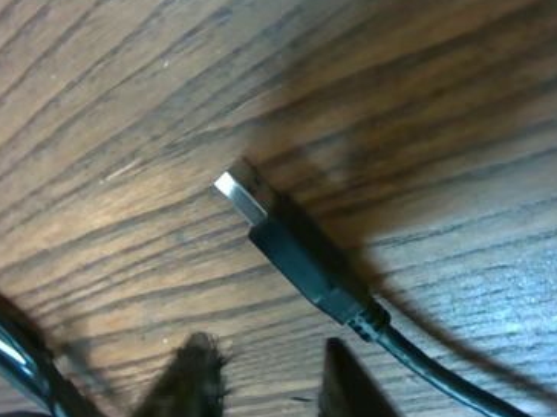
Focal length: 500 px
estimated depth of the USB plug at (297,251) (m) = 0.106
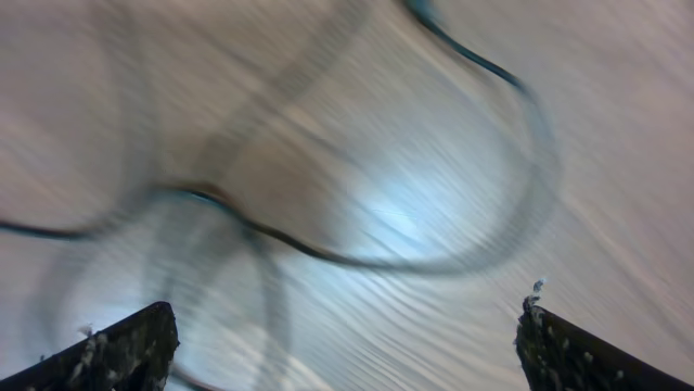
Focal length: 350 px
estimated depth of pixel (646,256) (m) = 0.273
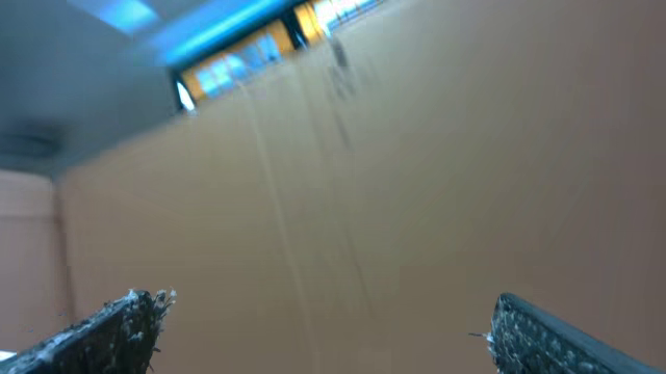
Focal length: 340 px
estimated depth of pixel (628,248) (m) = 0.521
